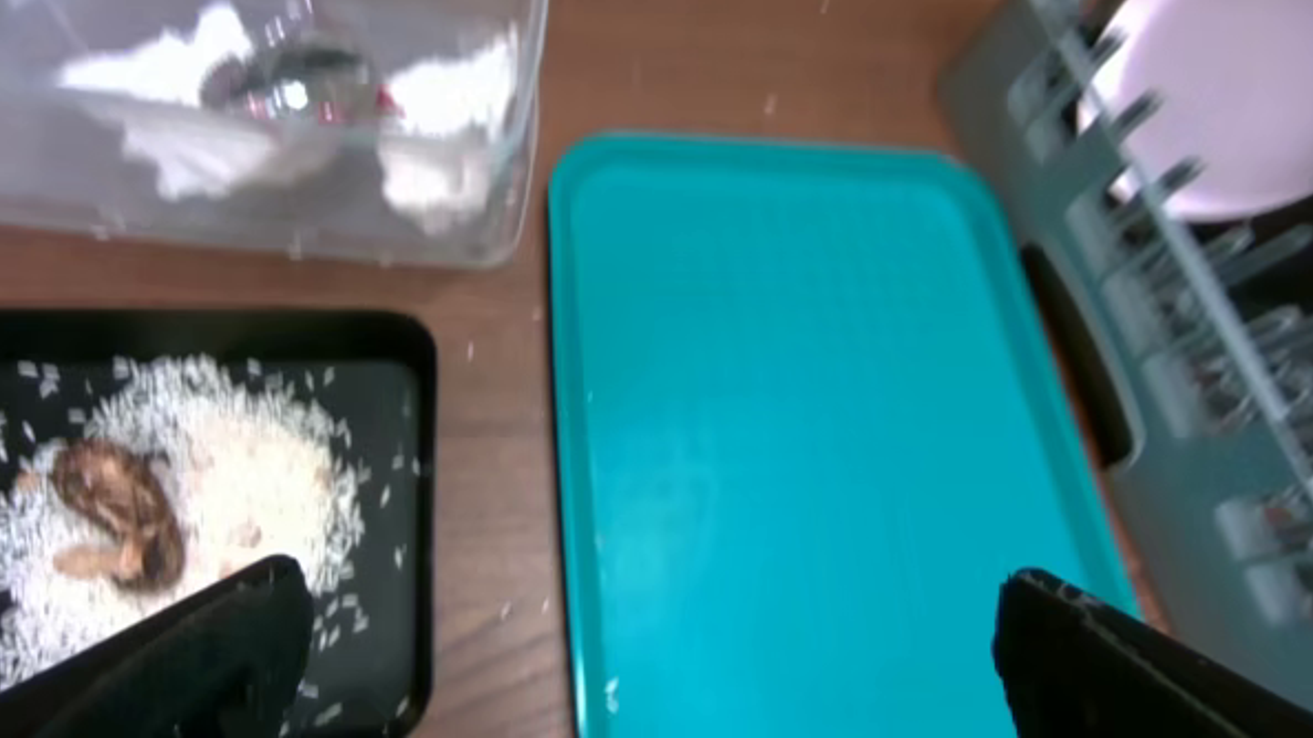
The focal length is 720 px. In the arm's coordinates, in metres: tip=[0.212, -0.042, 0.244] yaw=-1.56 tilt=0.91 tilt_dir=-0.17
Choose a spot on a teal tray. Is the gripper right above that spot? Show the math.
Teal tray: pixel (823, 465)
Where the gripper would land: (520, 649)
Offset right in the picture ≈ 0.155 m
Offset up in the picture ≈ 0.095 m
Picture right, in the arm's axes = (cos(yaw), sin(yaw)) = (cos(-1.56), sin(-1.56)) = (0.011, -1.000)
Picture up, in the arm's axes = (-sin(yaw), cos(yaw)) = (1.000, 0.011)
Move = offset right × picture right + offset up × picture up = 0.155 × (0.011, -1.000) + 0.095 × (1.000, 0.011) = (0.097, -0.154) m
Goal = tip + move = (0.212, -0.042) + (0.097, -0.154) = (0.309, -0.196) m
Length of the move = √(0.097² + (-0.154)²) = 0.182 m
Lined up (within 0.02 m)? 0.182 ≥ 0.02, so no
